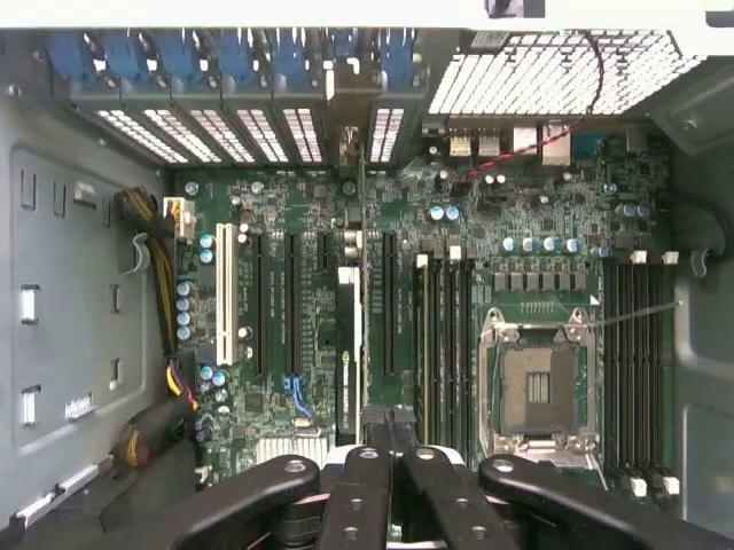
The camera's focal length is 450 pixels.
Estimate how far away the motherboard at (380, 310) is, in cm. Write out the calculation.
Actual size ≈ 31.2 cm
Endpoints: (179, 314), (666, 305)
Apparent size = √((666 - 179)² + (314 - 305)²) = 487 px
Distance from the camera = focal length · actual size / apparent size = 450 · 31.2 / 487 = 28.8 cm
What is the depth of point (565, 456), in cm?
28.2
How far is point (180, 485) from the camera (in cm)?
24.6
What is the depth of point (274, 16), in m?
0.14
